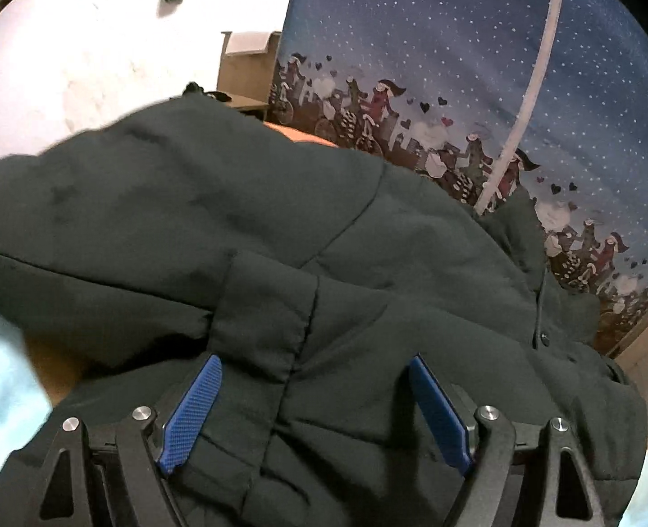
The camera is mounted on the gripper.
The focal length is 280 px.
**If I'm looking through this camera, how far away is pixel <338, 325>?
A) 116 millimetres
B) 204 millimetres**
A) 116 millimetres

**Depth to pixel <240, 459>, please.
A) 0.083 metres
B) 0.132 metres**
A) 0.083 metres

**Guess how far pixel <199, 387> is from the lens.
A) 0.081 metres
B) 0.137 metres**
A) 0.081 metres

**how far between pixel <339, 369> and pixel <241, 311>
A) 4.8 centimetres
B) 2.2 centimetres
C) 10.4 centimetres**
A) 4.8 centimetres

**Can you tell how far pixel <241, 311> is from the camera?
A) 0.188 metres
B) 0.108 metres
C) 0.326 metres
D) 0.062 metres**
B) 0.108 metres

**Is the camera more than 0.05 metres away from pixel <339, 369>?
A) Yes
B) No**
A) Yes

